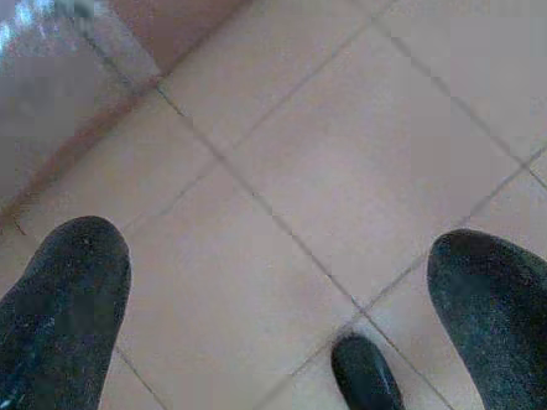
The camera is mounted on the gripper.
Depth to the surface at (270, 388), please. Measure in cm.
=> 67.6 centimeters.
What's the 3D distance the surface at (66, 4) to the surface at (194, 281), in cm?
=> 39.2 centimeters.
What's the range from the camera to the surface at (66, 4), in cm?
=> 46.1 centimeters.
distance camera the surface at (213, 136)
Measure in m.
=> 0.731 meters.
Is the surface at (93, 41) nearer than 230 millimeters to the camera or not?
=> No.
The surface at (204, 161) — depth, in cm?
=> 72.8 centimeters.
